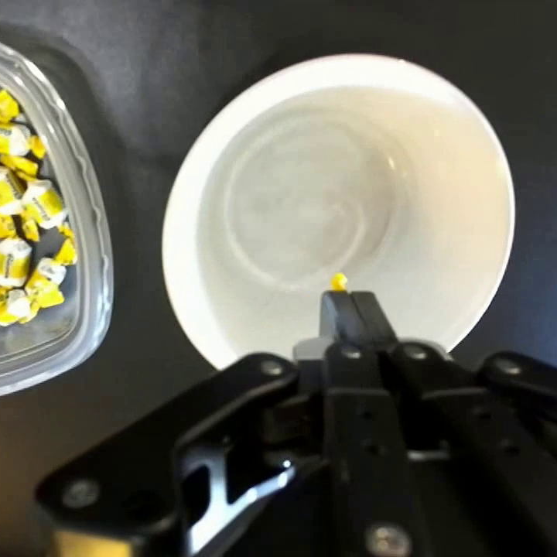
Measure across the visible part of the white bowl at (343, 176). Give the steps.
True size: about 15.4 cm
Edges: (164, 221), (512, 192)
Apparent size = sqrt((512 - 164)^2 + (221 - 192)^2) = 349 px
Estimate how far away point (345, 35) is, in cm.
29.4
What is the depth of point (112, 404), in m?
0.366
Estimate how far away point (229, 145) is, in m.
0.258
